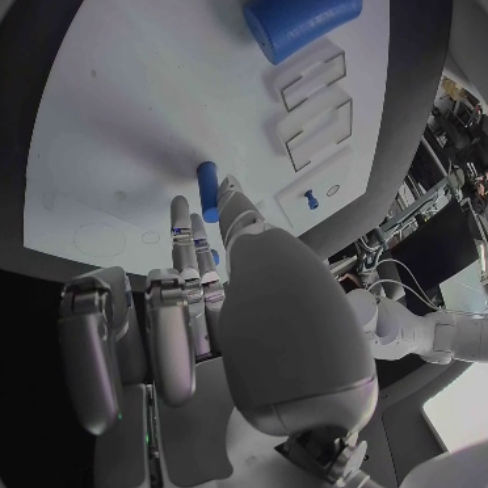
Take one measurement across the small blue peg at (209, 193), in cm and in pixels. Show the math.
True size ~ 4.4 cm
Opposite edges: (205, 162), (213, 221)
Size in the image = sqrt((213 - 205)**2 + (221 - 162)**2) = 60 px
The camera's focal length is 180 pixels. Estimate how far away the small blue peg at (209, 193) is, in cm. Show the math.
Distance = focal length * true size / size in the image = 180 * 4.4 / 60 = 13.2 cm
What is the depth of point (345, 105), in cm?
12.0
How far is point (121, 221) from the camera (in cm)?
15.7
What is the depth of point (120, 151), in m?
0.103
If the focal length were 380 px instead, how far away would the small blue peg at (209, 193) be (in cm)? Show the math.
Distance = focal length * true size / size in the image = 380 * 4.4 / 60 = 27.9 cm
